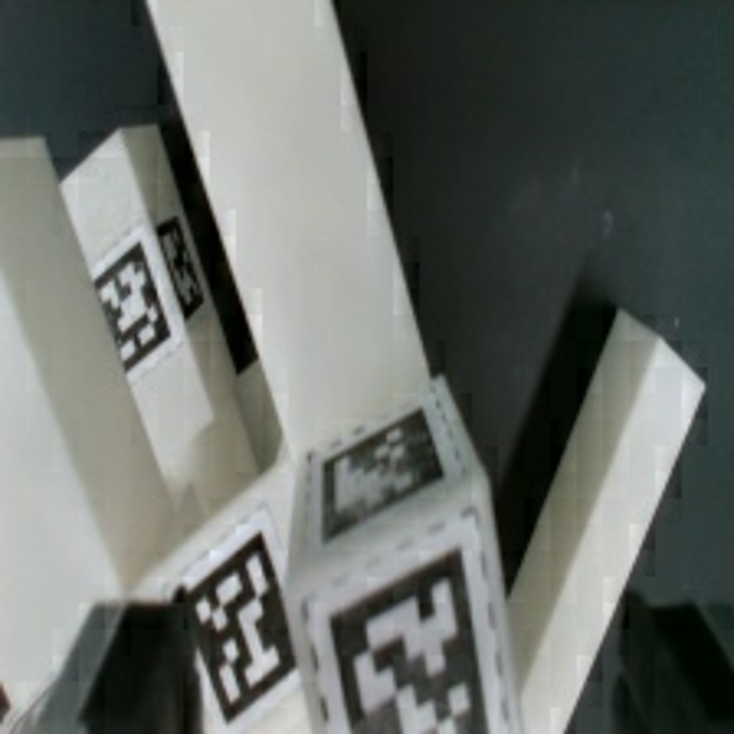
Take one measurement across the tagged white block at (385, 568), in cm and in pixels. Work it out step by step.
True size ≈ 2.9 cm
Edge pixels: (290, 581), (495, 554)
Size in pixels = sqrt((495 - 290)^2 + (581 - 554)^2) = 207 px
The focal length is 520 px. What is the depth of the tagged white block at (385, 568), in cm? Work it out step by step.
Distance from the camera = focal length * true size / size in pixels = 520 * 2.9 / 207 = 7.3 cm
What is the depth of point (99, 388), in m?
0.120
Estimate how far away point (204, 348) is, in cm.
18.3
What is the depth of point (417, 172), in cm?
19.7
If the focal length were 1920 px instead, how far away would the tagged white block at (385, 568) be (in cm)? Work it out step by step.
Distance from the camera = focal length * true size / size in pixels = 1920 * 2.9 / 207 = 26.9 cm
